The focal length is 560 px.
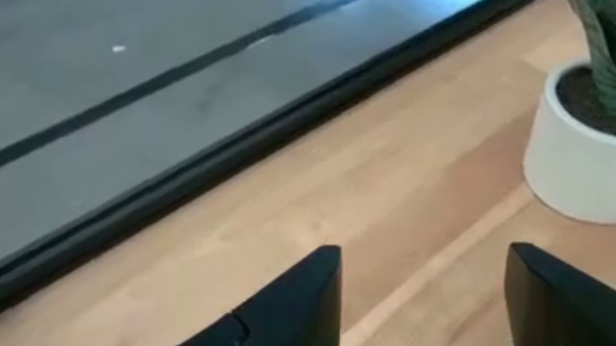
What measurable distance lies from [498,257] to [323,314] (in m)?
0.284

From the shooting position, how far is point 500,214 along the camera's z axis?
36.4 cm

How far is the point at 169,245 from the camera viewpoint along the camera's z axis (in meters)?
0.366

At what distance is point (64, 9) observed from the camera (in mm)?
2432

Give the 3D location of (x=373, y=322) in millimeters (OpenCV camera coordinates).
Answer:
(38, 86, 316)

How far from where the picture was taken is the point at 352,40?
215.4cm

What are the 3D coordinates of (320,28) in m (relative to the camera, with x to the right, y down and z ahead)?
(0.053, -0.576, 2.224)

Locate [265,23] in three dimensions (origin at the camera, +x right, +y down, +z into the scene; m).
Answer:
(-0.166, -0.603, 2.275)

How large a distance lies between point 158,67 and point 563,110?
6.365 ft

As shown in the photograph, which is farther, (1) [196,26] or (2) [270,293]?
(1) [196,26]

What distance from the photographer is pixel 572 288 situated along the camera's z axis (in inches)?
3.10

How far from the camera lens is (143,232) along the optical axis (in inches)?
14.79

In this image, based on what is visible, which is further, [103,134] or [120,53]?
[120,53]

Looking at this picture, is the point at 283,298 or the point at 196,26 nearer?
the point at 283,298

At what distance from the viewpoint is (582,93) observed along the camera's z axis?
1.135 ft

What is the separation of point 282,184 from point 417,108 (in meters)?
0.133

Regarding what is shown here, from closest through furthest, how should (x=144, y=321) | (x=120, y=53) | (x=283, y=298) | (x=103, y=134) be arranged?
1. (x=283, y=298)
2. (x=144, y=321)
3. (x=103, y=134)
4. (x=120, y=53)

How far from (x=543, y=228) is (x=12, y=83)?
7.017 ft

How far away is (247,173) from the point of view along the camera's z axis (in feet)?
1.332

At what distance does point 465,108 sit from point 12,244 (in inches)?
57.79

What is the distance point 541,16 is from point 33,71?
2024 millimetres

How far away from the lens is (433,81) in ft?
1.543

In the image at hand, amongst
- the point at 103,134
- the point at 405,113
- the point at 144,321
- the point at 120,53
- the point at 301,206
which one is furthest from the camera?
the point at 120,53
